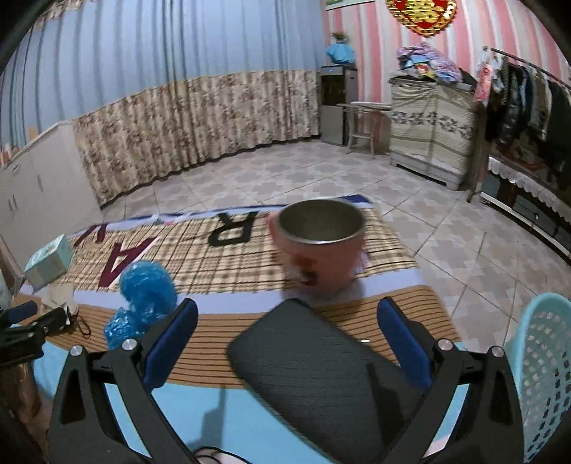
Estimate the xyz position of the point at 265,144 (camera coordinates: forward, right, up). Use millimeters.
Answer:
(2660, -264, 1149)

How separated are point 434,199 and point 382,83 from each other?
1587mm

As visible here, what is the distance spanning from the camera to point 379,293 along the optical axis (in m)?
0.20

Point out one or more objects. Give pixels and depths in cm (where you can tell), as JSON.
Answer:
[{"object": "dark flat case", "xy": [314, 368], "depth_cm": 13.1}, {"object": "light blue perforated basket", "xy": [542, 364]}, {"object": "pink mug", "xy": [318, 246], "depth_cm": 15.8}]

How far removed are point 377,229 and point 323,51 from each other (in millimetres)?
3044

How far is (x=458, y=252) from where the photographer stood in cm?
88.3

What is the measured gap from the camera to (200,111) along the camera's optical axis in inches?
74.04

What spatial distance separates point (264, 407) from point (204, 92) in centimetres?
243.2

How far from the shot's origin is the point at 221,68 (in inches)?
68.60

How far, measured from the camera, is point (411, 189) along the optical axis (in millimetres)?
1462

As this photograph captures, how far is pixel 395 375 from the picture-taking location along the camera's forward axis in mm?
116

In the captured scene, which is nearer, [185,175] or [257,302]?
[257,302]

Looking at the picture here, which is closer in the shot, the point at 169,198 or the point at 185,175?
the point at 169,198

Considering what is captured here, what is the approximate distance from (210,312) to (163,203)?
1.62 metres

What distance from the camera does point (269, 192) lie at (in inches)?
58.86

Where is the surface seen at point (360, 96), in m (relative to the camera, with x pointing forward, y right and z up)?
(2.228, 0.922, 1.711)

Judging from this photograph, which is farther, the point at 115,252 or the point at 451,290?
the point at 451,290

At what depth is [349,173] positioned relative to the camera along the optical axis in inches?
68.15
